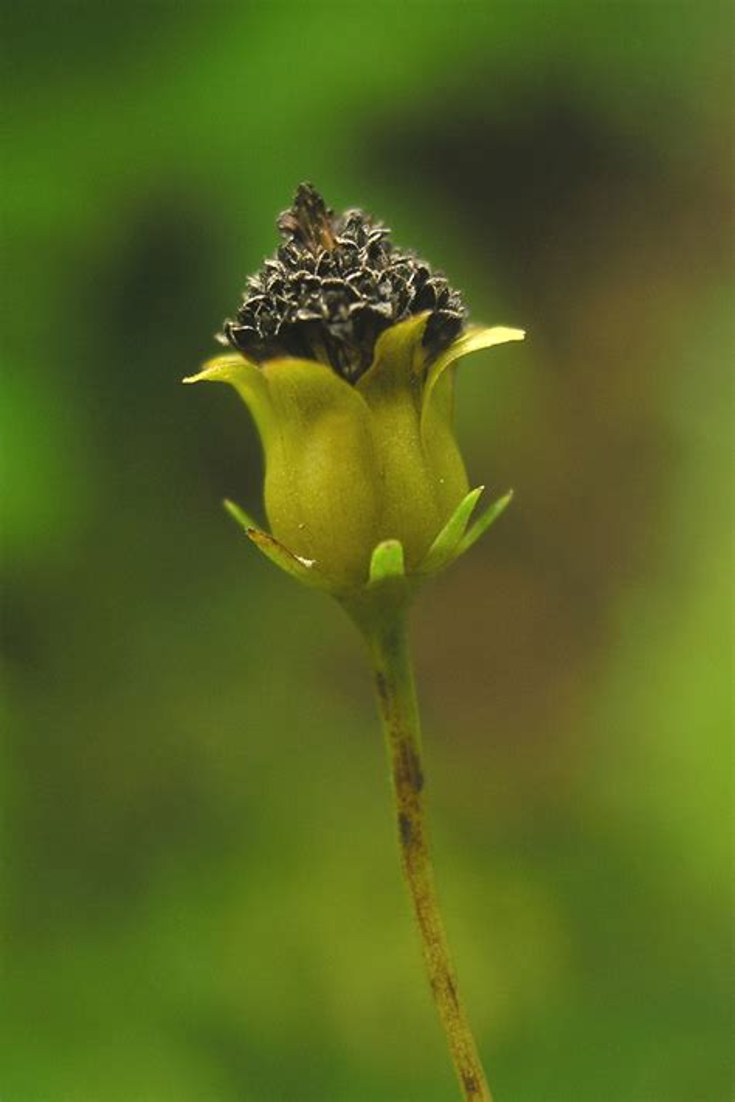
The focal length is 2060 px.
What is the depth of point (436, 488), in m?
0.067
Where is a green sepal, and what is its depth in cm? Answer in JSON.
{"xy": [276, 550], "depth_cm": 6.7}
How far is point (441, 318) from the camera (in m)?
0.068
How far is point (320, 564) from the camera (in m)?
0.067
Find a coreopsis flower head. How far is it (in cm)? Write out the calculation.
Location: (352, 401)
Endpoints: (309, 183), (380, 584)
Size in the image = √((380 − 309)² + (584 − 183)²) = 407 px
True size ≈ 1.3 cm
Depth = focal length × true size / size in the image = 2060 × 1.3 / 407 = 6.6 cm
